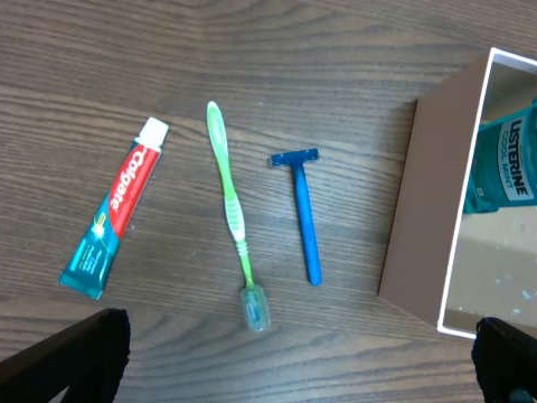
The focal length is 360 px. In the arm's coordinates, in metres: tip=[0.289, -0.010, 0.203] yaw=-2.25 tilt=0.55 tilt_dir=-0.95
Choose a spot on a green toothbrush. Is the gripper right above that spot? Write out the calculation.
Green toothbrush: pixel (252, 294)
Where the gripper would land: (257, 260)
Gap right in the image ≈ -0.005 m
Gap up in the image ≈ -0.024 m
Image right, in the arm's axes = (cos(yaw), sin(yaw)) = (cos(-2.25), sin(-2.25)) = (-0.628, -0.778)
Image up, in the arm's axes = (-sin(yaw), cos(yaw)) = (0.778, -0.628)
Move = gap right × image right + gap up × image up = -0.005 × (-0.628, -0.778) + (-0.024) × (0.778, -0.628) = (-0.016, 0.019) m
Goal = tip + move = (0.289, -0.010) + (-0.016, 0.019) = (0.273, 0.009) m
Length of the move = √((-0.016)² + 0.019²) = 0.025 m
Lined up (within 0.02 m)? 0.025 ≥ 0.02, so no
